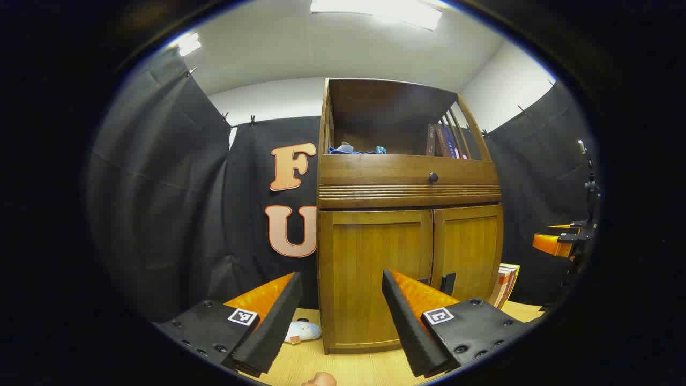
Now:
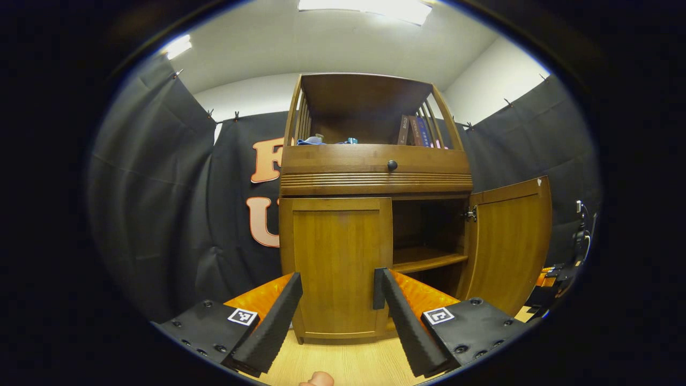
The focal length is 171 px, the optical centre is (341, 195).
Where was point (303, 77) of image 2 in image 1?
[330, 81]
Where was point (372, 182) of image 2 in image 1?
[413, 194]
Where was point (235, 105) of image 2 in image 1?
[249, 109]
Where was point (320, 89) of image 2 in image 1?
[346, 94]
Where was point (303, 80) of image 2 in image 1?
[330, 85]
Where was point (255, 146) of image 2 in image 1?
[273, 152]
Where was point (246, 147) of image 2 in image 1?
[264, 153]
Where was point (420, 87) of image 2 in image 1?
[445, 96]
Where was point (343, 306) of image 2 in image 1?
[378, 319]
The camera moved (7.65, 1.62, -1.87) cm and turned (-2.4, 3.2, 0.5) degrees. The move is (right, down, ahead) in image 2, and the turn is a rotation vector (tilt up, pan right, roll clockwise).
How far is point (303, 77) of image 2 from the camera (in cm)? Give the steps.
In image 1: (330, 81)
Lens distortion: too large to triangulate
Depth ≈ 55.6 cm
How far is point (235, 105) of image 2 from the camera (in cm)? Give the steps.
In image 1: (249, 109)
Lens distortion: too large to triangulate
Depth ≈ 161.9 cm
